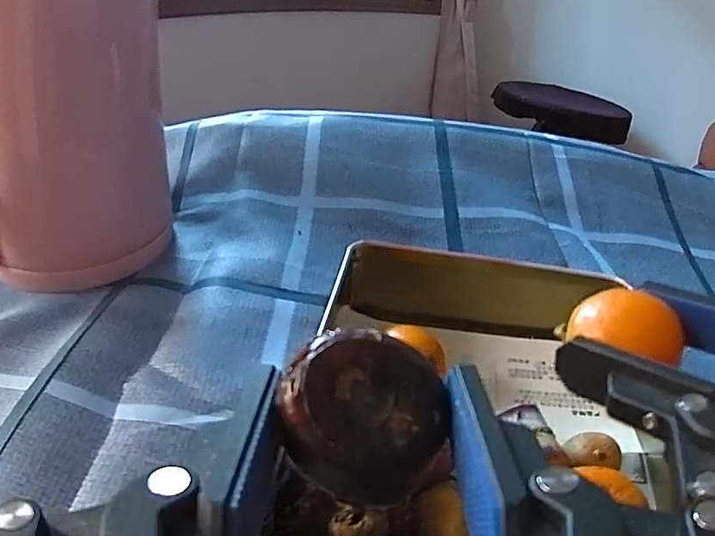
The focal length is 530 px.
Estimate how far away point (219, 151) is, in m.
0.41
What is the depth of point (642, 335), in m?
0.14
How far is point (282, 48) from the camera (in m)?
1.47
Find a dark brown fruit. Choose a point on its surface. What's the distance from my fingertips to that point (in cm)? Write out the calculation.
Where the fingertips would meet: pixel (362, 383), depth ≈ 13.1 cm
Dark brown fruit: pixel (361, 405), depth ≈ 10.4 cm
Ahead = object depth - fingertip depth = 10.4 - 13.1 = -2.7 cm
Right of the fingertips ≈ 0.0 cm
Down from the fingertips ≈ -0.3 cm
Total distance = sqrt(ahead^2 + right^2 + down^2) = sqrt((-2.7)^2 + 0.0^2 + (-0.3)^2) = 2.7 cm
